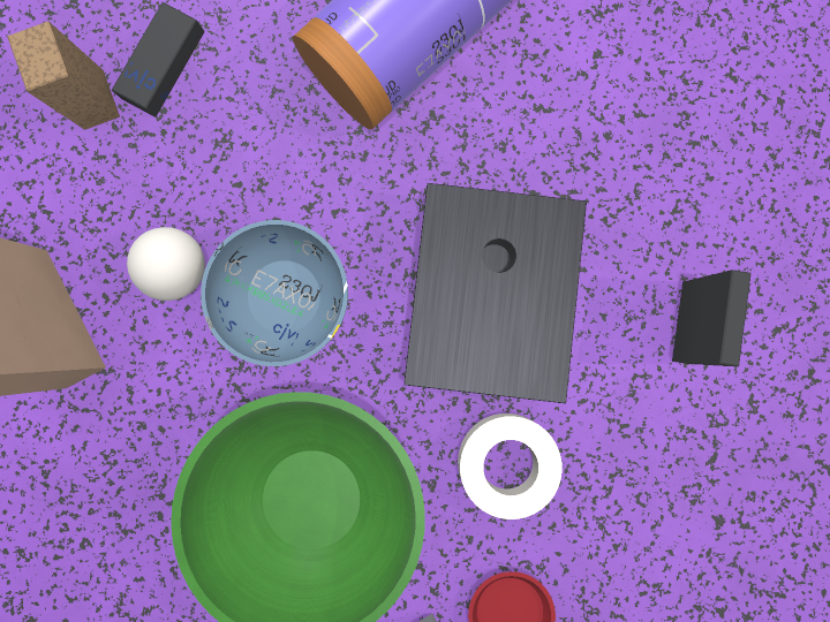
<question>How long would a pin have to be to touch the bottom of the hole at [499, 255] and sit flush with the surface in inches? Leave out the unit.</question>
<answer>0.9</answer>
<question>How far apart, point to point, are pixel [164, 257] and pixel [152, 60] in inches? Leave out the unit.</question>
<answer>5.0</answer>
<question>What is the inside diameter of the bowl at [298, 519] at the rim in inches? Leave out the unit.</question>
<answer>4.9</answer>
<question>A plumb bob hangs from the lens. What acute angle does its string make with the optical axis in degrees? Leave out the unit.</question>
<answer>3</answer>
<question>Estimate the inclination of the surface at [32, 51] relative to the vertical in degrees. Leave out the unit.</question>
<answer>90</answer>
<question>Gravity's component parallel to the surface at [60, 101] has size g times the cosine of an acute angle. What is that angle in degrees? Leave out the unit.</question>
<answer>0</answer>
